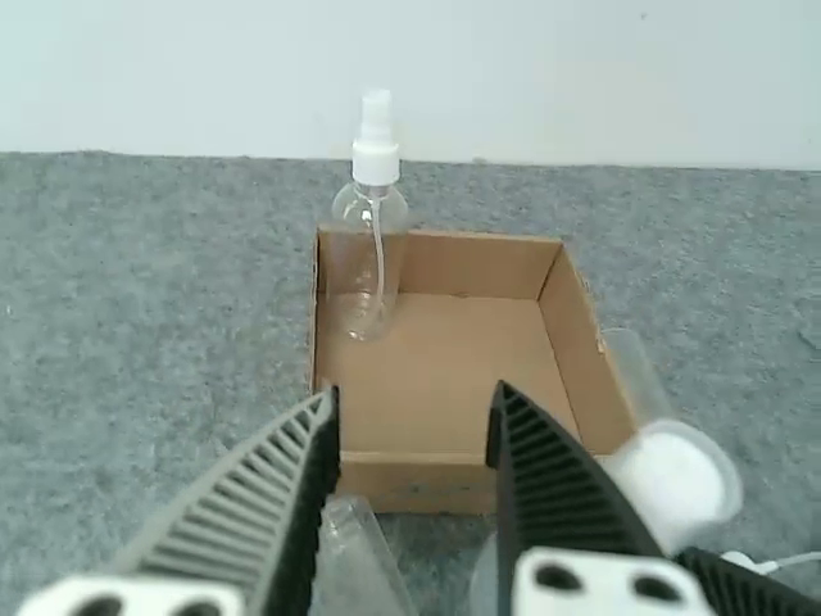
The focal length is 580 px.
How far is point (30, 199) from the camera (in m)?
0.40
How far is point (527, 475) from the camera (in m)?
0.10
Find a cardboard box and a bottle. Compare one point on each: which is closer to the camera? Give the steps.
Cardboard box: at (491, 307), depth ≈ 38.7 cm
Bottle: at (368, 212), depth ≈ 29.8 cm
Compare the depths: 29.8 < 38.7
Answer: bottle
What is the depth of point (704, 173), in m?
0.54
